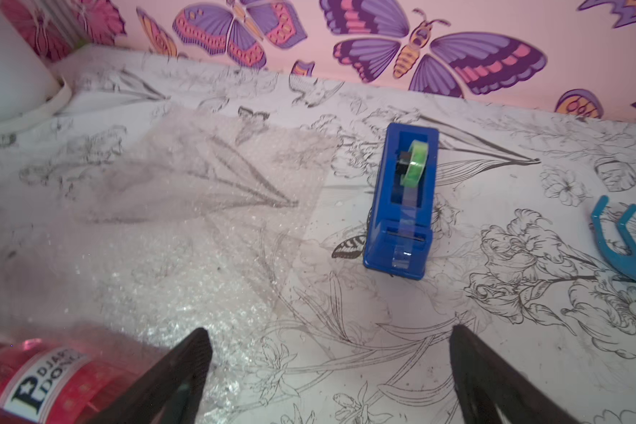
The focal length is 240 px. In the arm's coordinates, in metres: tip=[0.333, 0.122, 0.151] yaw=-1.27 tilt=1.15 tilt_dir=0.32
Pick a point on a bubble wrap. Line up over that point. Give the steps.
Bubble wrap: pixel (161, 251)
Where the gripper would land: (336, 382)
Gap right in the image ~ -0.196 m
Gap up in the image ~ 0.111 m
Image right, in the arm's axes = (cos(yaw), sin(yaw)) = (cos(-1.27), sin(-1.27)) = (0.296, -0.955)
Image up, in the arm's axes = (-sin(yaw), cos(yaw)) = (0.955, 0.296)
Move = gap right * image right + gap up * image up = -0.196 * (0.296, -0.955) + 0.111 * (0.955, 0.296) = (0.048, 0.220) m
Goal = tip + move = (0.333, 0.122) + (0.048, 0.220) = (0.381, 0.342) m
Distance to move = sqrt(0.048**2 + 0.220**2) = 0.225 m
Lined up already (within 0.02 m)? 0.225 >= 0.02, so no
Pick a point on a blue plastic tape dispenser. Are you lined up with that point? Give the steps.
Blue plastic tape dispenser: pixel (400, 233)
Where the gripper would land: (336, 382)
Gap right in the image ~ 0.056 m
Gap up in the image ~ 0.090 m
Image right, in the arm's axes = (cos(yaw), sin(yaw)) = (cos(-1.27), sin(-1.27)) = (0.296, -0.955)
Image up, in the arm's axes = (-sin(yaw), cos(yaw)) = (0.955, 0.296)
Move = gap right * image right + gap up * image up = 0.056 * (0.296, -0.955) + 0.090 * (0.955, 0.296) = (0.103, -0.027) m
Goal = tip + move = (0.333, 0.122) + (0.103, -0.027) = (0.436, 0.095) m
Distance to move = sqrt(0.103**2 + (-0.027)**2) = 0.106 m
Lined up (within 0.02 m)? 0.106 >= 0.02, so no
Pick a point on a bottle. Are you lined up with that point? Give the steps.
Bottle: pixel (48, 384)
Where the gripper would land: (336, 382)
Gap right in the image ~ -0.193 m
Gap up in the image ~ -0.008 m
Image right, in the arm's axes = (cos(yaw), sin(yaw)) = (cos(-1.27), sin(-1.27)) = (0.296, -0.955)
Image up, in the arm's axes = (-sin(yaw), cos(yaw)) = (0.955, 0.296)
Move = gap right * image right + gap up * image up = -0.193 * (0.296, -0.955) + (-0.008) * (0.955, 0.296) = (-0.065, 0.182) m
Goal = tip + move = (0.333, 0.122) + (-0.065, 0.182) = (0.268, 0.304) m
Distance to move = sqrt((-0.065)**2 + 0.182**2) = 0.193 m
Lined up (within 0.02 m)? 0.193 >= 0.02, so no
